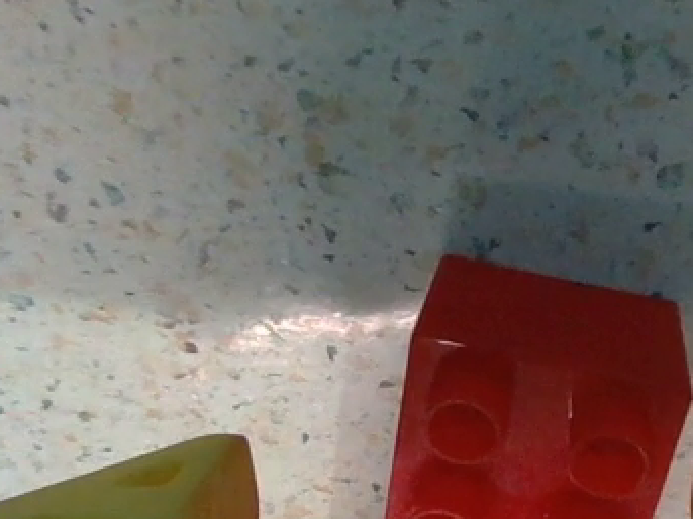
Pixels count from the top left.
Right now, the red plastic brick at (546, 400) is 0.5 in from the gripper tips.
